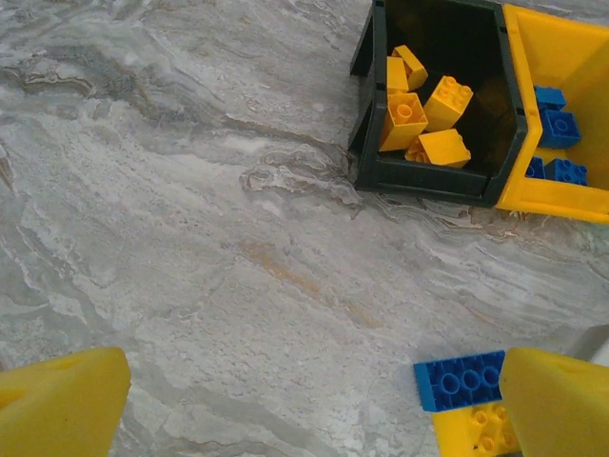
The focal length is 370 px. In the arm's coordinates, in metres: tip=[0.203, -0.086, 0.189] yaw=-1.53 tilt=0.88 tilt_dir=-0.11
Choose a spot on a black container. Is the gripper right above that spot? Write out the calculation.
Black container: pixel (458, 37)
Where the gripper would land: (268, 385)
Offset right in the picture ≈ 0.162 m
Offset up in the picture ≈ 0.307 m
Picture right, in the arm's axes = (cos(yaw), sin(yaw)) = (cos(-1.53), sin(-1.53)) = (0.041, -0.999)
Picture up, in the arm's axes = (-sin(yaw), cos(yaw)) = (0.999, 0.041)
Move = offset right · picture right + offset up · picture up = 0.162 · (0.041, -0.999) + 0.307 · (0.999, 0.041) = (0.313, -0.149) m
New position = tip + move = (0.203, -0.086) + (0.313, -0.149) = (0.516, -0.235) m
Distance to move = √(0.313² + (-0.149)²) = 0.347 m
Lined up (within 0.02 m)? 0.347 ≥ 0.02, so no
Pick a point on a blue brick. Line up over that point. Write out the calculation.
Blue brick: pixel (463, 381)
Where the gripper would land: (268, 385)
Offset right in the picture ≈ 0.131 m
Offset up in the picture ≈ 0.004 m
Picture right, in the arm's axes = (cos(yaw), sin(yaw)) = (cos(-1.53), sin(-1.53)) = (0.041, -0.999)
Picture up, in the arm's axes = (-sin(yaw), cos(yaw)) = (0.999, 0.041)
Move = offset right · picture right + offset up · picture up = 0.131 · (0.041, -0.999) + 0.004 · (0.999, 0.041) = (0.009, -0.131) m
New position = tip + move = (0.203, -0.086) + (0.009, -0.131) = (0.212, -0.217) m
Distance to move = √(0.009² + (-0.131)²) = 0.131 m
Already lined up (within 0.02 m)? 0.131 ≥ 0.02, so no
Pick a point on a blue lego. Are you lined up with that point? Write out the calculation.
Blue lego: pixel (559, 170)
Where the gripper would land: (268, 385)
Offset right in the picture ≈ 0.257 m
Offset up in the picture ≈ 0.185 m
Picture right, in the arm's axes = (cos(yaw), sin(yaw)) = (cos(-1.53), sin(-1.53)) = (0.041, -0.999)
Picture up, in the arm's axes = (-sin(yaw), cos(yaw)) = (0.999, 0.041)
Move = offset right · picture right + offset up · picture up = 0.257 · (0.041, -0.999) + 0.185 · (0.999, 0.041) = (0.195, -0.249) m
New position = tip + move = (0.203, -0.086) + (0.195, -0.249) = (0.398, -0.335) m
Distance to move = √(0.195² + (-0.249)²) = 0.316 m
Lined up (within 0.02 m)? 0.316 ≥ 0.02, so no
